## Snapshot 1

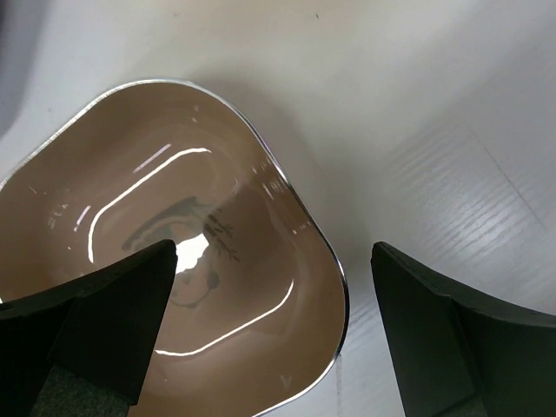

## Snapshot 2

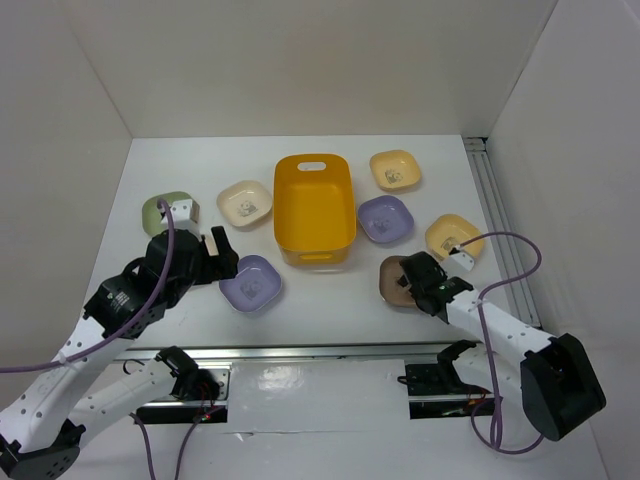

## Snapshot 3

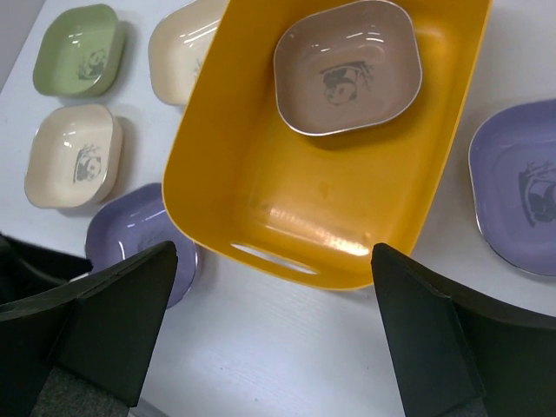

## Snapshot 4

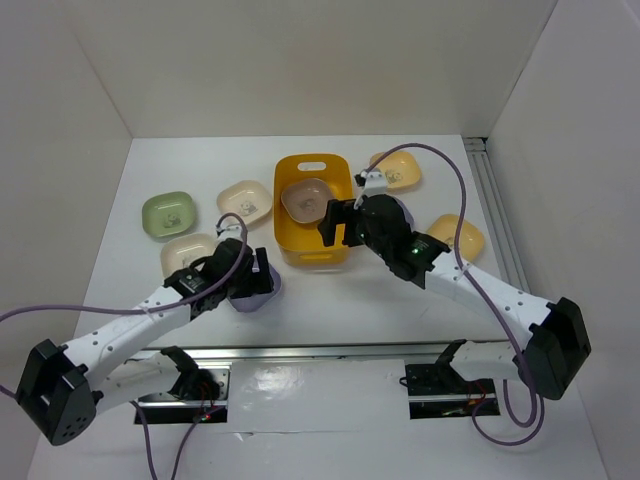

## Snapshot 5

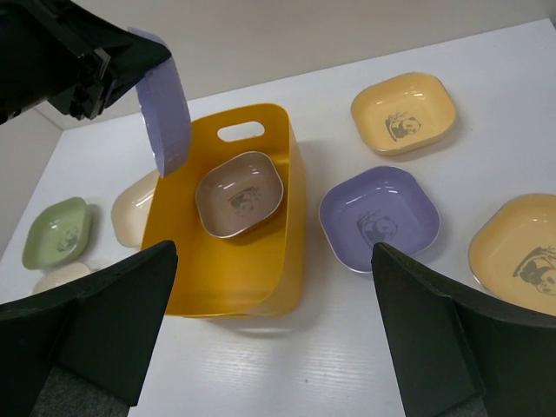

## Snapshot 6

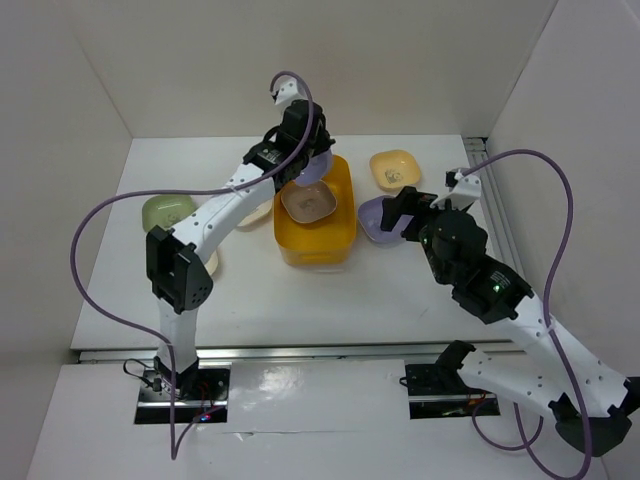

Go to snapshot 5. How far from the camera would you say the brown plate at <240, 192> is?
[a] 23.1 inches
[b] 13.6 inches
a
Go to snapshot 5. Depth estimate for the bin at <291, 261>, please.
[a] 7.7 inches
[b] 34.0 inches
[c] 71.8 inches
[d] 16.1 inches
d
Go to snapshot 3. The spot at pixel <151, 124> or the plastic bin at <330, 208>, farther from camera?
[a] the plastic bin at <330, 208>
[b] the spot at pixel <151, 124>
b
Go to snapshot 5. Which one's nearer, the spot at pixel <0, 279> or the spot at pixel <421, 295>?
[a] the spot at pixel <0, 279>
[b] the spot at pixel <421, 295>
b
